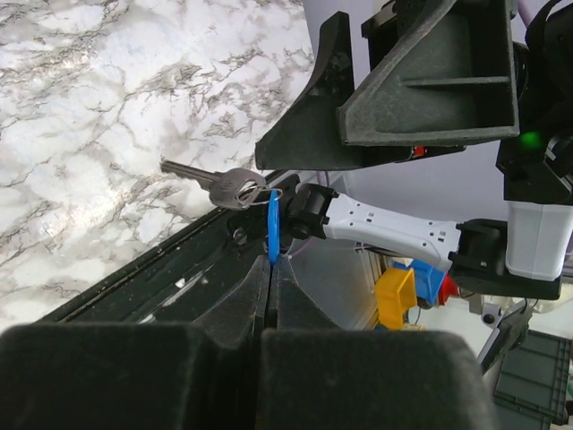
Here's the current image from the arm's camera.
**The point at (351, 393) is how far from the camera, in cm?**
Roughly 2.9 cm

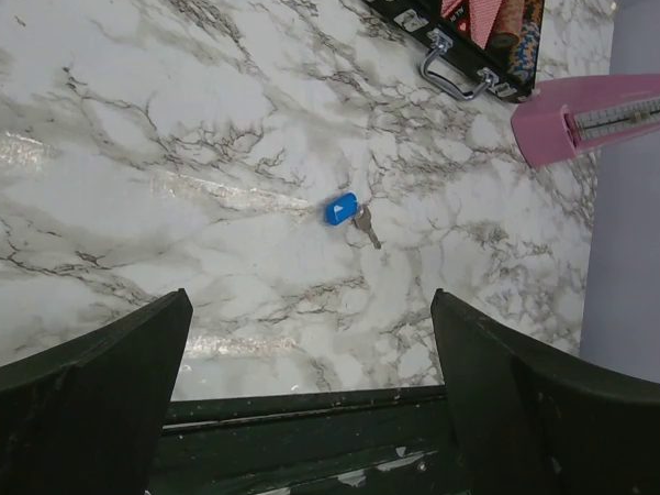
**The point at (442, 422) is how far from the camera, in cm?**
Roughly 54.3 cm

